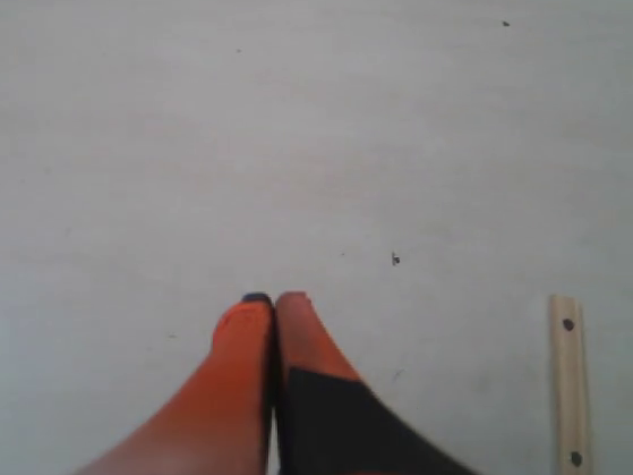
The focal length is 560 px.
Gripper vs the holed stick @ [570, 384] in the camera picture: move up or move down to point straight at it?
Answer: down
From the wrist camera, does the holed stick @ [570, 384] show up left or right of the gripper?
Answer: right
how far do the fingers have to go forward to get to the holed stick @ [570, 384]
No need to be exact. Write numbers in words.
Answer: seventeen centimetres
